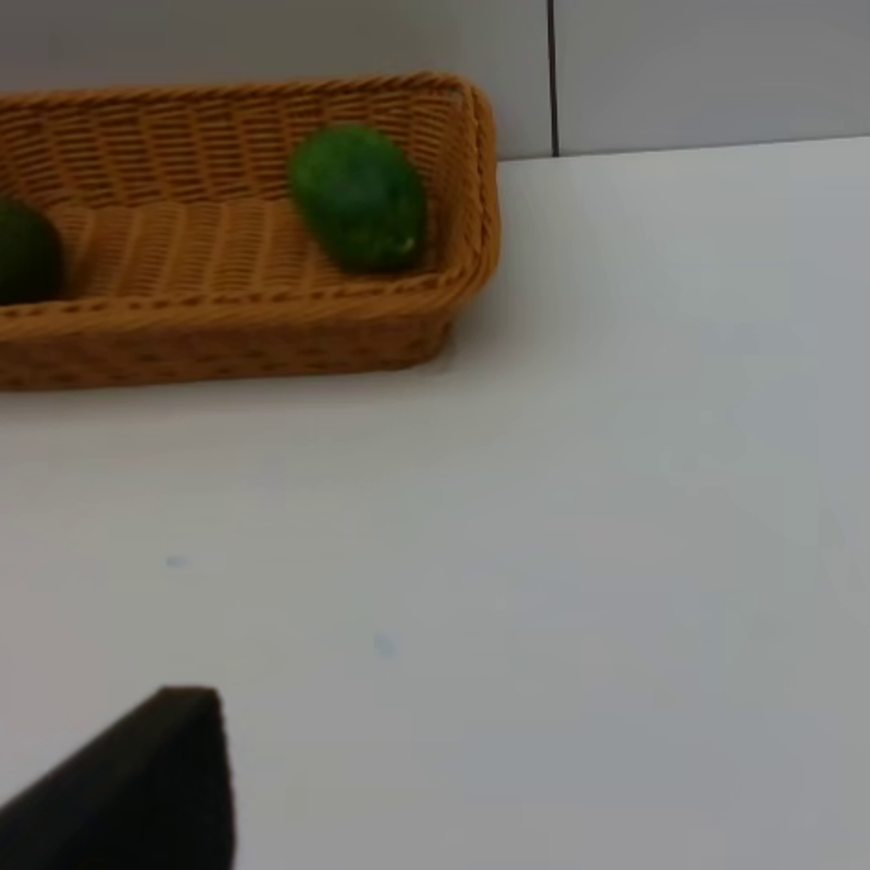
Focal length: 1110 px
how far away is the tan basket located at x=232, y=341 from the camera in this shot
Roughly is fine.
514 mm
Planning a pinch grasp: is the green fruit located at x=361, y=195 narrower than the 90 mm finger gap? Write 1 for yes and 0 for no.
1
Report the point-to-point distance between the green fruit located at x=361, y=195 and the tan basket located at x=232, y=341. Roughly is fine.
103 mm
